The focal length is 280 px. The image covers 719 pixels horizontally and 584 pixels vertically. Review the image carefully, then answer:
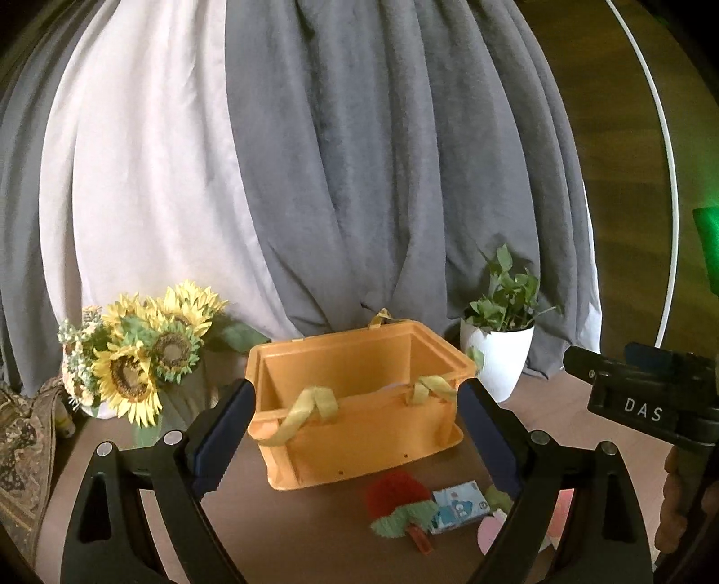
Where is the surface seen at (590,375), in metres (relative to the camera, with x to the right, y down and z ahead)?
(0.130, 0.039, 0.110)

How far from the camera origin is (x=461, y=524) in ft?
0.752

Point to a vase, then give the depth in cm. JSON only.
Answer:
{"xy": [148, 435], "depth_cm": 21.7}

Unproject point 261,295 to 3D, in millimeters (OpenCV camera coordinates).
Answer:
(-167, -18, 468)

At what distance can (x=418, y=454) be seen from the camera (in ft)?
1.144

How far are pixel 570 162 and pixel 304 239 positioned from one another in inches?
20.97

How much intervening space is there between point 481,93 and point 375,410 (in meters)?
0.561

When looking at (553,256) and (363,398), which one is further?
(553,256)

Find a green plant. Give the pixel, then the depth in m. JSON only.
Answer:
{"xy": [499, 355], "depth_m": 0.409}

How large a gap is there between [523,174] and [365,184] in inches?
11.92

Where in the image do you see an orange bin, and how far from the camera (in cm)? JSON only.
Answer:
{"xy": [360, 404], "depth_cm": 28.8}

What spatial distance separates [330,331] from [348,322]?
0.053 m

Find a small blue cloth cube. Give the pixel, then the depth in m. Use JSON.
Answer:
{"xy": [459, 506], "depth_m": 0.243}

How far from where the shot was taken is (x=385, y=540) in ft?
0.759

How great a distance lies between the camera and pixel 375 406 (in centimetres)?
29.8

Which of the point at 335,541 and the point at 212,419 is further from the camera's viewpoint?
the point at 335,541

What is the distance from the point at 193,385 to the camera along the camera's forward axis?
314 mm

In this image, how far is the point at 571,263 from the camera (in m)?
0.404

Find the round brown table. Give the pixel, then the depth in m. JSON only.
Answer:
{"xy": [278, 530], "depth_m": 0.244}

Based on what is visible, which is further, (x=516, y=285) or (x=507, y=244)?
(x=507, y=244)

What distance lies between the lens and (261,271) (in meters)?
0.500

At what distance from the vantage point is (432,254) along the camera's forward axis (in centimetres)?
45.9
